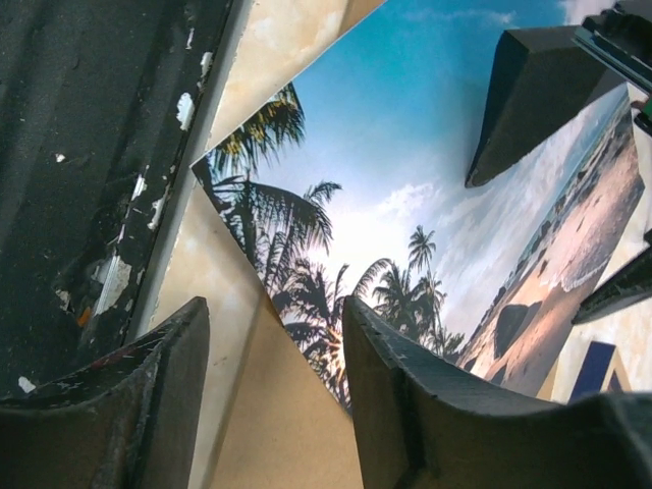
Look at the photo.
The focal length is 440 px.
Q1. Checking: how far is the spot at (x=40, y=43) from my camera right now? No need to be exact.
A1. 0.11 meters.

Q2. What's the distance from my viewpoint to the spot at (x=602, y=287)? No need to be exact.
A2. 0.19 meters.

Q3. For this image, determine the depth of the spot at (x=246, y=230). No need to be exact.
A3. 0.16 meters.

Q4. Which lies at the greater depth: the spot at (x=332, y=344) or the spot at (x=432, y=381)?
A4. The spot at (x=332, y=344).

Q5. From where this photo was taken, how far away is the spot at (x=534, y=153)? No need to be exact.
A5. 0.31 meters.

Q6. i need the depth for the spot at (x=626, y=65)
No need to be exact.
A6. 0.17 meters.

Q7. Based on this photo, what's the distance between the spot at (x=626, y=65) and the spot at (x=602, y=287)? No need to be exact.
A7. 0.09 meters.

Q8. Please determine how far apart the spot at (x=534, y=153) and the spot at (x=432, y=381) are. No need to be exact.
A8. 0.27 meters.

